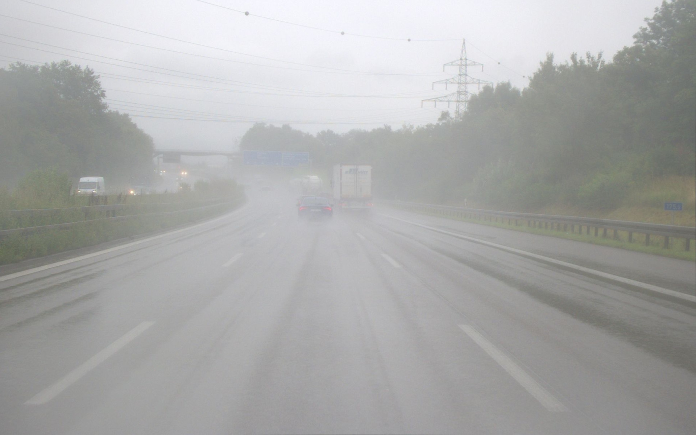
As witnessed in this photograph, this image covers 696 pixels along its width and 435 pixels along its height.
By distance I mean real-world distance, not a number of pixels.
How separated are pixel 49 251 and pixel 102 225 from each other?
780cm

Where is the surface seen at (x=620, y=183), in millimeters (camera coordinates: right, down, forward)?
(13509, -1449, 60995)

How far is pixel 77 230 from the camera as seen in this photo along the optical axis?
108 ft

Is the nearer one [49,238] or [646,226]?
[49,238]

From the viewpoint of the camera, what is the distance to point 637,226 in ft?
122

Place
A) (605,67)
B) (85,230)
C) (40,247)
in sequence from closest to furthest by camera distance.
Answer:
(40,247), (85,230), (605,67)

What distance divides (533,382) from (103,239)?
2685 cm

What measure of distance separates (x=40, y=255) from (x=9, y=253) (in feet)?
8.20

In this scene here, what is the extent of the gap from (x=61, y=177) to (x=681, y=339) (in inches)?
817

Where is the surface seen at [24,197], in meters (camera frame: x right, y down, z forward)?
(-8.63, -0.43, 33.38)

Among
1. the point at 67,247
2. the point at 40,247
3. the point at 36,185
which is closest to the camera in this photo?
the point at 40,247

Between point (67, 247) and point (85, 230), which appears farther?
point (85, 230)

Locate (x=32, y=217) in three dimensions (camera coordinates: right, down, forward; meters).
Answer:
(-7.40, 0.11, 29.32)

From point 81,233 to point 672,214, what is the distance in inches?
681

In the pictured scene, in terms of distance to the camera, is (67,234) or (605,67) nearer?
(67,234)

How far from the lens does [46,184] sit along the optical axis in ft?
135

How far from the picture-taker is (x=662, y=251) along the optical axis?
33.4 metres

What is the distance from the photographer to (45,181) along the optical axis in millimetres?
40943

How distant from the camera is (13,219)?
27.6 metres

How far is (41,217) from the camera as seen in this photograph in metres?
30.2

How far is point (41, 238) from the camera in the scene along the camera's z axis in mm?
29018

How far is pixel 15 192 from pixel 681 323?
19522mm

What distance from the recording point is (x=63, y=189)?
1621 inches
